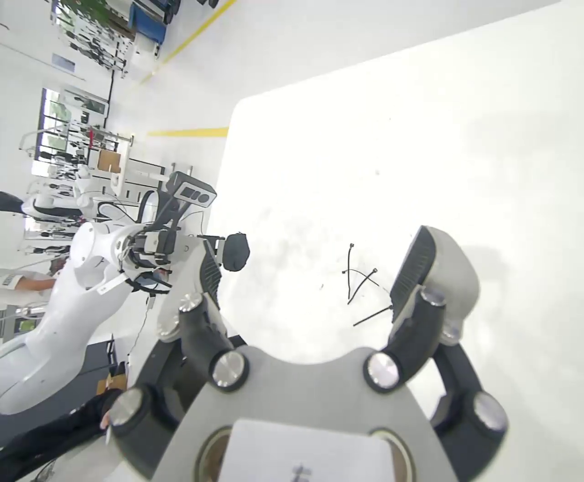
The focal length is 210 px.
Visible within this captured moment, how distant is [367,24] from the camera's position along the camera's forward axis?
117.6 cm

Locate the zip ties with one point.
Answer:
(360, 285)

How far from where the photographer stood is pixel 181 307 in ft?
0.254

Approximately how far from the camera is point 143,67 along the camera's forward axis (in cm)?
457.1

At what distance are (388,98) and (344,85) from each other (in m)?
0.102

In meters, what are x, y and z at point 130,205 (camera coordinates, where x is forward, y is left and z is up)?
(2.977, 2.629, 0.297)

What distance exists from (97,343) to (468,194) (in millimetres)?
5834

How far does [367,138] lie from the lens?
1.079 ft

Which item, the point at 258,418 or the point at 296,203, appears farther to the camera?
the point at 296,203

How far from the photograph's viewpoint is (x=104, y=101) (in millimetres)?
4875

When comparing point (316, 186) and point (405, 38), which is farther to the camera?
point (405, 38)

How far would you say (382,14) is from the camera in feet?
3.674

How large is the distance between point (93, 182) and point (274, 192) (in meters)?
2.909

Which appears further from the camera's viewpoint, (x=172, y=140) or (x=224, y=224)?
(x=172, y=140)

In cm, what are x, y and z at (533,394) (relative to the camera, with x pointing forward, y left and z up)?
(18.8, -20.9, -15.8)

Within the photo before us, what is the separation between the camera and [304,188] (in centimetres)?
40.6

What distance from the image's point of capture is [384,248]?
292mm

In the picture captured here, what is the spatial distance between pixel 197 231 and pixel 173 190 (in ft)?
7.457
